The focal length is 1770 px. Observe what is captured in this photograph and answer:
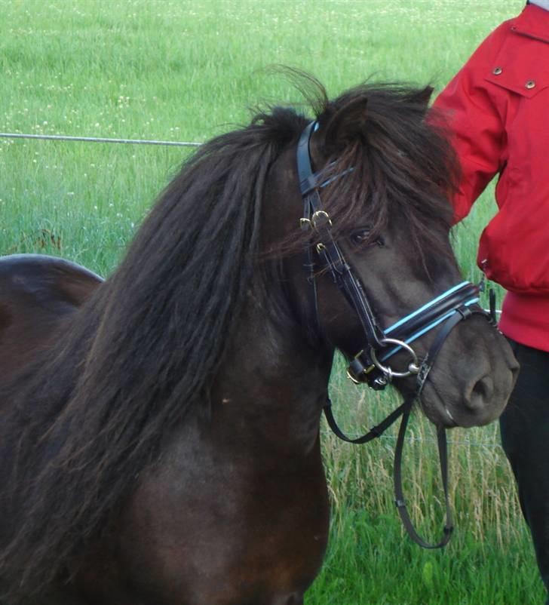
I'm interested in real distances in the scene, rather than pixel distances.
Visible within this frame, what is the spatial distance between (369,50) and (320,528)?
23.3 metres

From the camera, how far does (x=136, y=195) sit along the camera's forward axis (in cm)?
1224

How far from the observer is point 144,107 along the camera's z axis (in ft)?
66.3

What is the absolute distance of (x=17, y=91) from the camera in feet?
69.8

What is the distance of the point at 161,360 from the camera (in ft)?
12.6

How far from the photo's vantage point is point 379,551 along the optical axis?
6654 millimetres

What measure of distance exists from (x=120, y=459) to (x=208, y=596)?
0.36 m

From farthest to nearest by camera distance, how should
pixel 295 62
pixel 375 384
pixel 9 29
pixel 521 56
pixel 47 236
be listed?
pixel 9 29 > pixel 295 62 > pixel 47 236 > pixel 521 56 > pixel 375 384

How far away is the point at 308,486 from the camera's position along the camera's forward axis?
4.15 m

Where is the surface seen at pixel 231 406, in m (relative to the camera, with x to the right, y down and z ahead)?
(-0.10, 0.23, 3.90)

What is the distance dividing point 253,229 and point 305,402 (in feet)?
1.44

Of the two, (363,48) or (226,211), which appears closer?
(226,211)

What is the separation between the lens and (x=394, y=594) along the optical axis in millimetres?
6374

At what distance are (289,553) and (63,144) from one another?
1140cm

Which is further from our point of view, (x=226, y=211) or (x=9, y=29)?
(x=9, y=29)

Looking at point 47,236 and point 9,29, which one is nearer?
point 47,236

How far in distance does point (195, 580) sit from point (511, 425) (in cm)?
136

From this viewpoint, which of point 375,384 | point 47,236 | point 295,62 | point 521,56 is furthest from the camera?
point 295,62

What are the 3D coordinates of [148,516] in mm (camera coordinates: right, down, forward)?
(-278, 471, 3897)

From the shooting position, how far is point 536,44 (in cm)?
447

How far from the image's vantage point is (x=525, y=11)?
4548mm

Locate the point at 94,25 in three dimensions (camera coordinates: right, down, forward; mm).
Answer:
(-3111, -4794, 30590)

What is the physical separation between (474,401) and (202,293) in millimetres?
656
